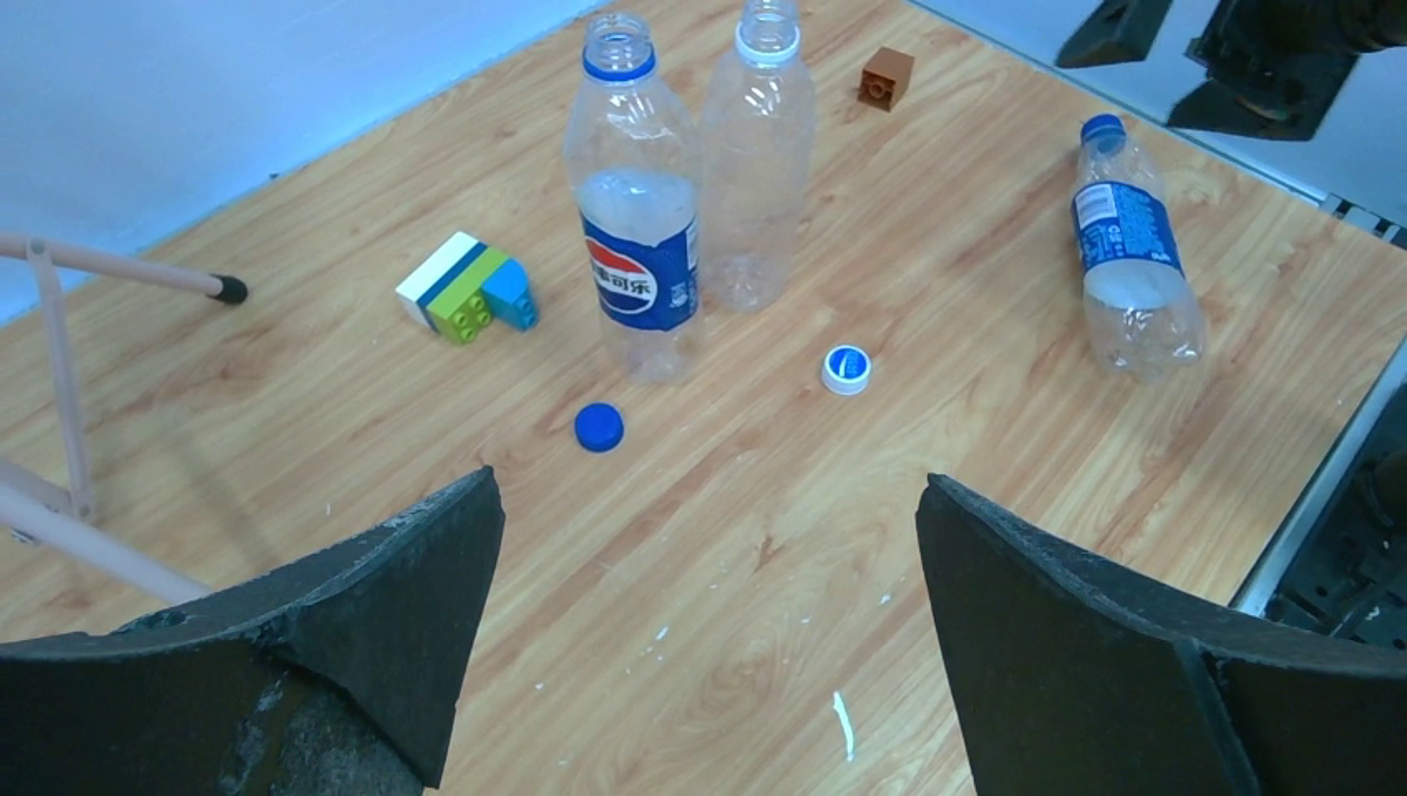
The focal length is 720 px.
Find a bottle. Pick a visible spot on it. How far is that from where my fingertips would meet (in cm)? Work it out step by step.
Where the fingertips would meet: pixel (709, 489), depth ≈ 14.9 cm
Bottle: pixel (632, 136), depth ≈ 31.4 cm
Ahead = object depth − fingertip depth = 31.4 − 14.9 = 16.5 cm
Right of the fingertips ≈ -3.5 cm
Down from the fingertips ≈ -13.5 cm
Straight-line distance = √(ahead² + right² + down²) = √(16.5² + (-3.5)² + (-13.5)²) = 21.6 cm
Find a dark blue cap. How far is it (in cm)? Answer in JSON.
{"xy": [1100, 125], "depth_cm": 55.3}
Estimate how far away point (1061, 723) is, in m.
0.090
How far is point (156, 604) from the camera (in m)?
0.405
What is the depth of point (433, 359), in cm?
48.9
